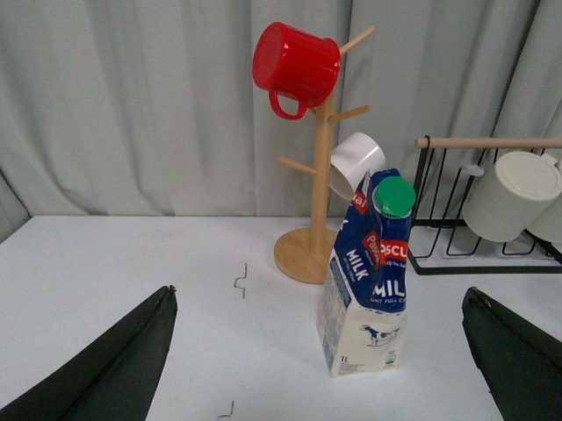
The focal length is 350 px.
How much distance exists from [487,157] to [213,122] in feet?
1.32

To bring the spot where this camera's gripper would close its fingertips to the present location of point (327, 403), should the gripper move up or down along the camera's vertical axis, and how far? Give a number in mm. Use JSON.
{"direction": "down", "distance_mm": 157}

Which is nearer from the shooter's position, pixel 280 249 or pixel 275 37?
pixel 275 37

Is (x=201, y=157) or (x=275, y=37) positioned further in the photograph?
(x=201, y=157)

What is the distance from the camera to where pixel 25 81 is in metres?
0.47

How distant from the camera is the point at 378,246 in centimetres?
28.7

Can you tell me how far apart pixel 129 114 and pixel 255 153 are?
0.19 metres

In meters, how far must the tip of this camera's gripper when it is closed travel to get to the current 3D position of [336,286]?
0.24

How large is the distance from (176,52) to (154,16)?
4.4 cm

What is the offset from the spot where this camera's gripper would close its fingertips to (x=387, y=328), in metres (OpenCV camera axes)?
(0.083, 0.075, 0.198)

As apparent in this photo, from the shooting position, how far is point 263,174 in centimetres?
54.5

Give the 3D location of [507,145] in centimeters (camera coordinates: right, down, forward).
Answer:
(31.5, -9.8, 48.3)

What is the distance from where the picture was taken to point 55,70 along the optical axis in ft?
1.49

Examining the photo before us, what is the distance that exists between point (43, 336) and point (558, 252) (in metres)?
0.71

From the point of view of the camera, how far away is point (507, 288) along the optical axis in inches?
18.52

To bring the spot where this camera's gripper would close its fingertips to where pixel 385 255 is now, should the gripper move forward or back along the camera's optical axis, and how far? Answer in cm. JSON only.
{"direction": "forward", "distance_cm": 17.2}

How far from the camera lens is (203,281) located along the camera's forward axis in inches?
18.72

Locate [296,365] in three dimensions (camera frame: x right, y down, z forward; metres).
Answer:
(0.016, 0.156, 0.366)

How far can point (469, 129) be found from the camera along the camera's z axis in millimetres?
514

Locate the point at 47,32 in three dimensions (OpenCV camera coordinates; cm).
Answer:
(-28.6, -22.5, 42.6)

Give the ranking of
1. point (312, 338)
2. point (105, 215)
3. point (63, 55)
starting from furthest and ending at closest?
point (105, 215)
point (63, 55)
point (312, 338)

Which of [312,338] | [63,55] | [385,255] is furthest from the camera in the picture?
[63,55]

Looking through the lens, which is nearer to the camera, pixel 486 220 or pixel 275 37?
pixel 275 37

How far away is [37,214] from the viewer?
611mm

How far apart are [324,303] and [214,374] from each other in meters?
0.14

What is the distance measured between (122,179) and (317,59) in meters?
0.37

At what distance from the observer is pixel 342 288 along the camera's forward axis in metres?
0.32
